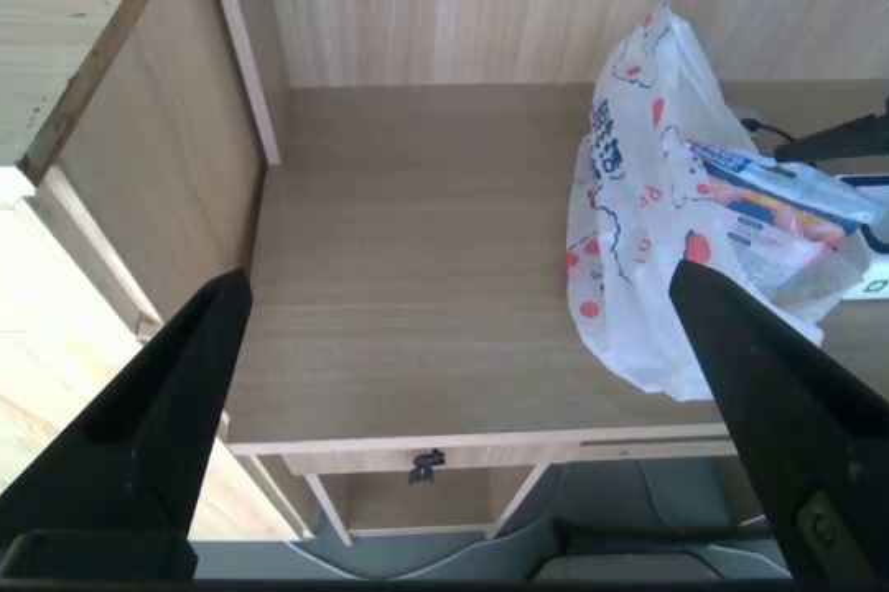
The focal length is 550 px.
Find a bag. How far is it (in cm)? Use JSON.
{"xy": [680, 198], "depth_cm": 42.1}
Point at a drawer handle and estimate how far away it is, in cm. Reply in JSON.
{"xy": [425, 461], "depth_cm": 49.1}
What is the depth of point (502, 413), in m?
0.46
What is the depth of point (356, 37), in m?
0.65
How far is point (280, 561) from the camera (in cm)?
105.8
